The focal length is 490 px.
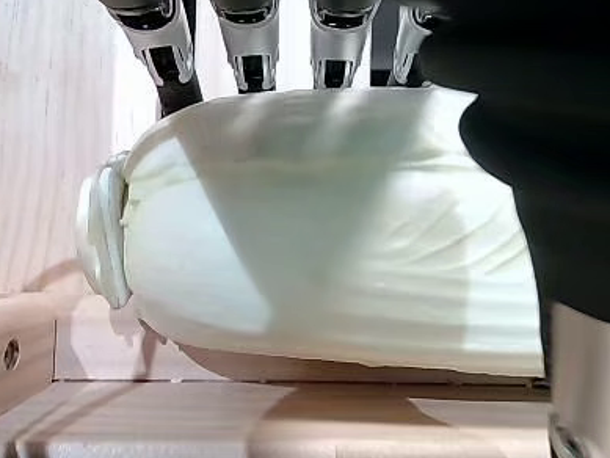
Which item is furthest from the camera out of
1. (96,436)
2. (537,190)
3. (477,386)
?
(477,386)

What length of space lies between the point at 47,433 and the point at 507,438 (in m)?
0.111

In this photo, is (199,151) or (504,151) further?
(199,151)

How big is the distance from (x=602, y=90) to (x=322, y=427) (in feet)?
0.335

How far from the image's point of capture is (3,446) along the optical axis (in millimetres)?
110

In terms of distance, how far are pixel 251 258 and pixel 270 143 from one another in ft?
0.096

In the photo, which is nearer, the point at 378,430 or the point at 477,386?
the point at 378,430

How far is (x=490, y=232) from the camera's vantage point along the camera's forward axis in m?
0.118

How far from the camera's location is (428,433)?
0.398 feet

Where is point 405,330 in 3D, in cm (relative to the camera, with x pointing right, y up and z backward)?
(2.5, -2.5, -12.1)

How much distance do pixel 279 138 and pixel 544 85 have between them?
0.078m

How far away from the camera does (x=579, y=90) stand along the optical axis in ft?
0.166

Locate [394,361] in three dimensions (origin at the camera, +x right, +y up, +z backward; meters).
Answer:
(0.023, -0.034, -0.125)

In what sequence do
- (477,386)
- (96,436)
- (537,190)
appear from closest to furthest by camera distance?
(537,190) < (96,436) < (477,386)

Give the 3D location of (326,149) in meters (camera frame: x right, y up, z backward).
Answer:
(0.005, 0.019, -0.120)

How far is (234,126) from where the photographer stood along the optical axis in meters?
0.129

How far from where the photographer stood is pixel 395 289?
11.9cm

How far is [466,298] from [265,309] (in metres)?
0.048

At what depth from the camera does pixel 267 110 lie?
0.128 metres

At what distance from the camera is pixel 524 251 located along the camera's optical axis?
118 millimetres

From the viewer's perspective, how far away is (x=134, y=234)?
13.2 cm

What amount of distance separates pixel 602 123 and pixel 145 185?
4.32 inches

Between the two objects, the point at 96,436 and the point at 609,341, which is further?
the point at 96,436
